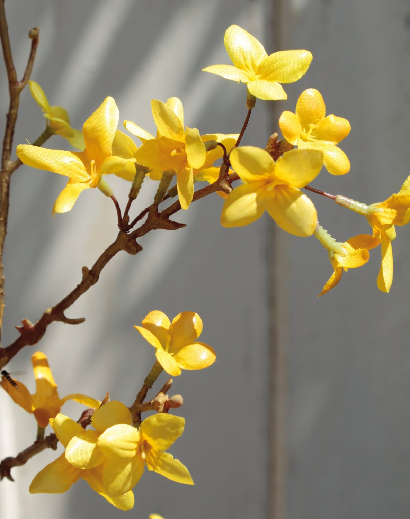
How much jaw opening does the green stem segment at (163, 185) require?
0.004 m
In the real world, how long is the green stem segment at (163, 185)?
0.015 m
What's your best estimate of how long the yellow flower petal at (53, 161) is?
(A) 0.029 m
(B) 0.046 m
A
